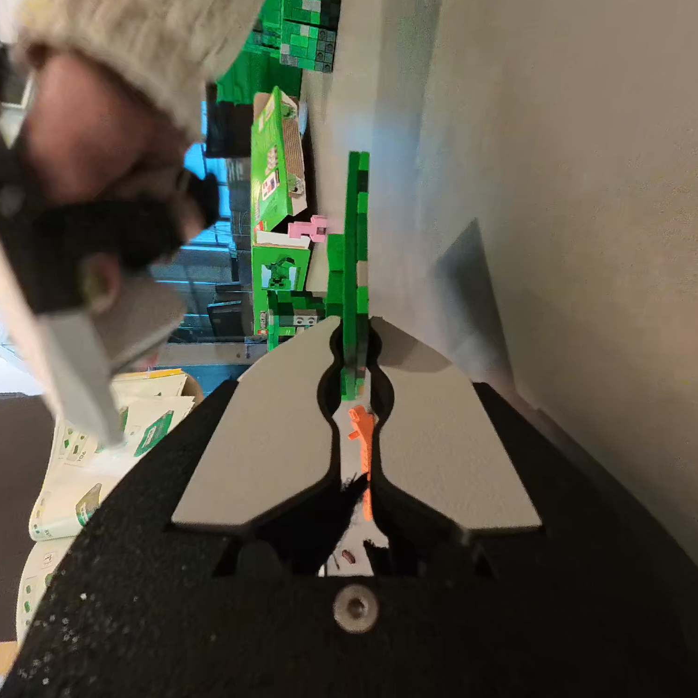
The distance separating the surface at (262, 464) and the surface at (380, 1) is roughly 27.6 cm.
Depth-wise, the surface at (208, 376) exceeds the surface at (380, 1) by 384.3 cm.
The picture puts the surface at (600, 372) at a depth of 8.3 cm.
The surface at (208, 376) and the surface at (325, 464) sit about 427.8 cm from each other.
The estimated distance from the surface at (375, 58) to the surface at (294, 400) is 24.2 cm.
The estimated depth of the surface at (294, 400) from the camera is 9.0 cm.
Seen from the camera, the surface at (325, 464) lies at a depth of 7.4 cm.
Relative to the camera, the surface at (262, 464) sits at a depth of 7.4 cm.
